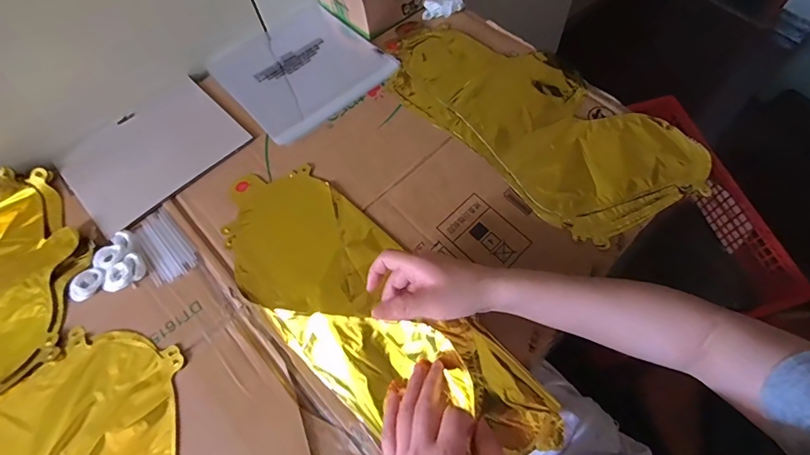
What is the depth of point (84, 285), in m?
0.452
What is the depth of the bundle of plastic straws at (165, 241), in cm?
48.1
